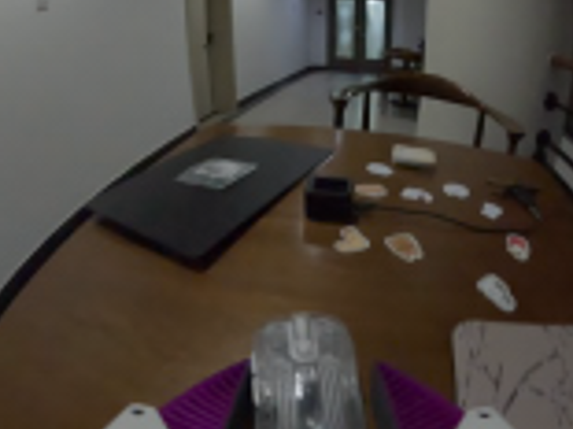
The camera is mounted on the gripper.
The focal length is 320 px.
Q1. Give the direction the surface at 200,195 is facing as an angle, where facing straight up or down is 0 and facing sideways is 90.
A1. 2°

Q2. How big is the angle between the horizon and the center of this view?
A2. 32°

